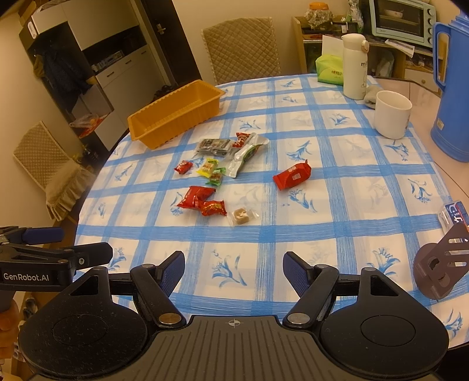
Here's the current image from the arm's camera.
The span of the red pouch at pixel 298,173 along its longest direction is 65 mm.
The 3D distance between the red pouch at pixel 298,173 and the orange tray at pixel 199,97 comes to 500 mm.
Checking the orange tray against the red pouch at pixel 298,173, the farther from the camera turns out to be the orange tray.
